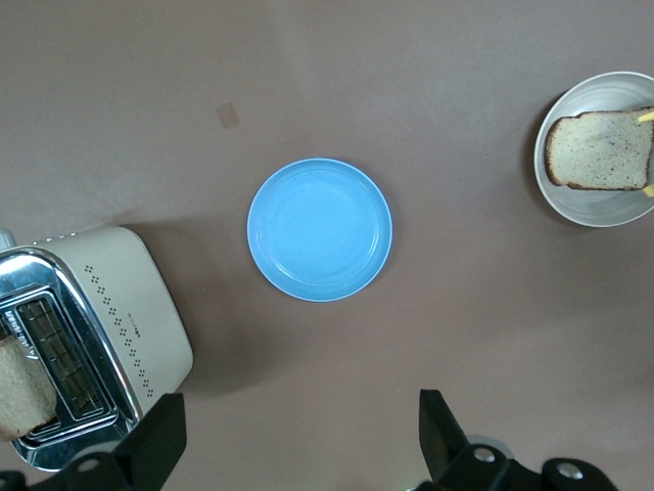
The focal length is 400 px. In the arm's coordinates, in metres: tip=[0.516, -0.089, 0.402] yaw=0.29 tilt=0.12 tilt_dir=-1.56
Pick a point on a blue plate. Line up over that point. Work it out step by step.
Blue plate: pixel (319, 220)
Spot straight below the gripper: (332, 235)
Error right in the image ≈ -0.018 m
Error up in the image ≈ 0.021 m
Image right, in the arm's axes = (cos(yaw), sin(yaw)) = (cos(0.29), sin(0.29)) = (0.958, 0.286)
Image up, in the arm's axes = (-sin(yaw), cos(yaw)) = (-0.286, 0.958)
Move = error right · image right + error up · image up = -0.018 · (0.958, 0.286) + 0.021 · (-0.286, 0.958) = (-0.023, 0.015) m
New position = tip + move = (0.516, -0.089) + (-0.023, 0.015) = (0.493, -0.074) m
Length of the move = √((-0.023)² + 0.015²) = 0.027 m
Lined up before moving (within 0.02 m)? 0.027 ≥ 0.02, so no
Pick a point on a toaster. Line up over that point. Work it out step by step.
Toaster: pixel (87, 307)
Spot straight below the gripper: (332, 235)
Error right in the image ≈ -0.250 m
Error up in the image ≈ -0.043 m
Image right, in the arm's axes = (cos(yaw), sin(yaw)) = (cos(0.29), sin(0.29)) = (0.958, 0.286)
Image up, in the arm's axes = (-sin(yaw), cos(yaw)) = (-0.286, 0.958)
Move = error right · image right + error up · image up = -0.250 · (0.958, 0.286) + (-0.043) · (-0.286, 0.958) = (-0.227, -0.113) m
New position = tip + move = (0.516, -0.089) + (-0.227, -0.113) = (0.289, -0.202) m
Length of the move = √((-0.227)² + (-0.113)²) = 0.254 m
Lined up before moving (within 0.02 m)? 0.254 ≥ 0.02, so no
